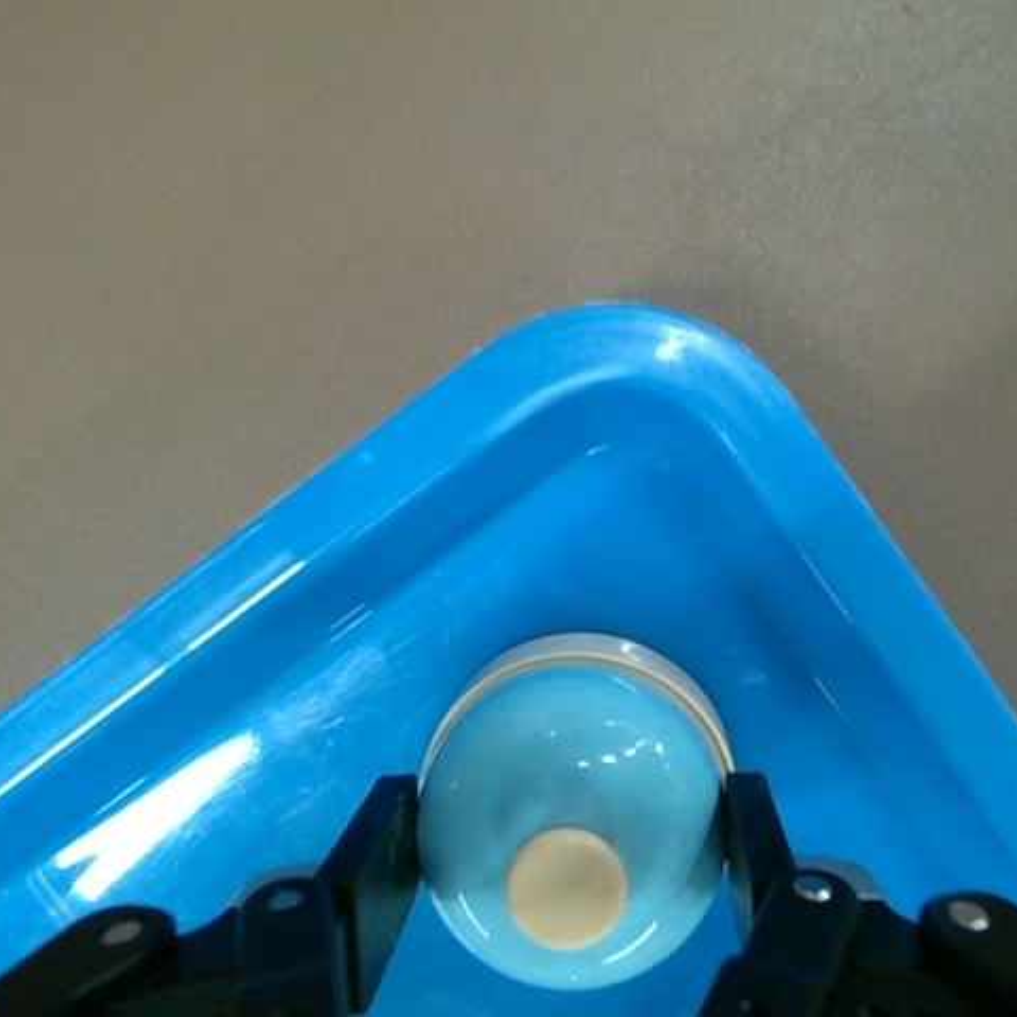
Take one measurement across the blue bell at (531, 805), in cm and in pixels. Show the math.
Real size ≈ 5.4 cm
Edges: (420, 793), (721, 828)
Size in the image = √((721 − 420)² + (828 − 793)²) = 303 px
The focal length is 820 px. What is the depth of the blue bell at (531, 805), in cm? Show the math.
Distance from the camera = focal length × real size ÷ size in the image = 820 × 5.4 ÷ 303 = 14.6 cm
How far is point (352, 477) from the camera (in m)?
0.138
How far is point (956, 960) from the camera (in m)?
0.098
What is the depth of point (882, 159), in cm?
16.7
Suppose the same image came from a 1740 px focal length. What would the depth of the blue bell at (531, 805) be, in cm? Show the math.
Distance from the camera = focal length × real size ÷ size in the image = 1740 × 5.4 ÷ 303 = 31.0 cm
